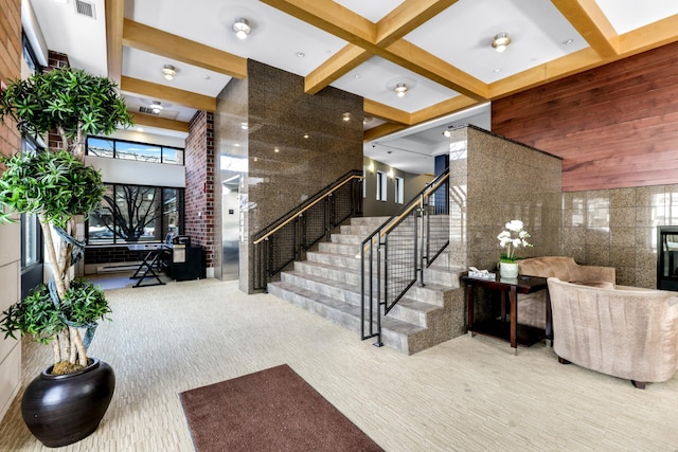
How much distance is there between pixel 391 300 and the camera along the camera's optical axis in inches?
146

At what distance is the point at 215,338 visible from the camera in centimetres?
347

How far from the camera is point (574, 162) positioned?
17.1 feet

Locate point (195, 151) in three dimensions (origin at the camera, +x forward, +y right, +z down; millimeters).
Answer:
(7898, -3623, -1872)

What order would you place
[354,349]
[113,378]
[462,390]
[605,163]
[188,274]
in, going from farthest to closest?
[188,274] → [605,163] → [354,349] → [462,390] → [113,378]

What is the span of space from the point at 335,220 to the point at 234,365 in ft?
13.3

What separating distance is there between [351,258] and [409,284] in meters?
1.48

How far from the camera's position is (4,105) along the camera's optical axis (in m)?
1.75

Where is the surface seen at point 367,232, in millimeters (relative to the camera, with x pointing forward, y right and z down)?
(5758, 517, 117)

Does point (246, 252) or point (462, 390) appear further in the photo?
point (246, 252)

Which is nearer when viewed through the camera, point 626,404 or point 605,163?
point 626,404

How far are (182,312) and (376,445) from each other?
358cm

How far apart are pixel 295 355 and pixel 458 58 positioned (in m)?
5.12

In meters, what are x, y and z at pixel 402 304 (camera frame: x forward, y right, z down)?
(3.53, 0.71, 0.88)

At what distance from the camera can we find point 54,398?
5.56 feet

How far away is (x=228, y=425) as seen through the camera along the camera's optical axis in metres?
1.98

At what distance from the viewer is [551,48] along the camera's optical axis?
4.82 meters

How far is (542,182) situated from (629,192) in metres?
1.22

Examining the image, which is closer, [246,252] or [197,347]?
[197,347]

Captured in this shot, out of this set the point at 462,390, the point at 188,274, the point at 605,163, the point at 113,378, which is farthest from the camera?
the point at 188,274

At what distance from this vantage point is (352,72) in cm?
575

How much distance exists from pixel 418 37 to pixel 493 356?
4326 millimetres

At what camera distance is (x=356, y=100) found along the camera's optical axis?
6.85 metres
